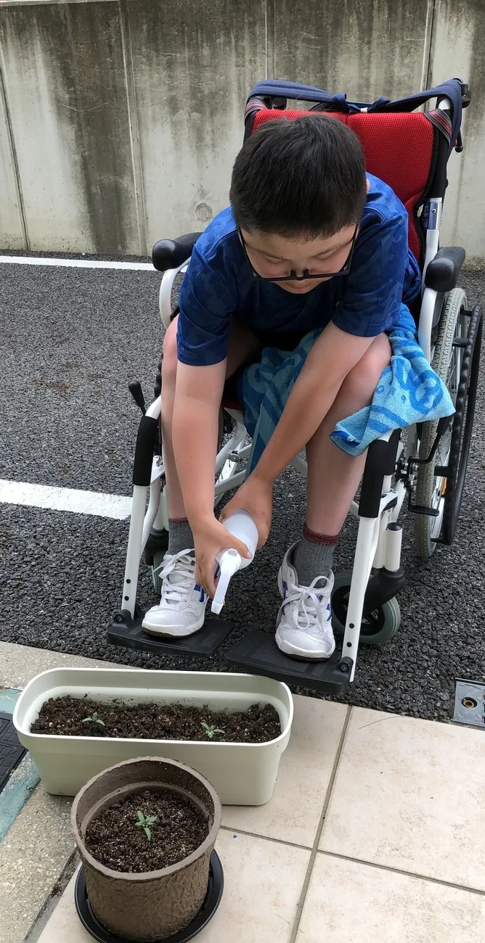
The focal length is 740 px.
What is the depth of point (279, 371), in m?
1.221
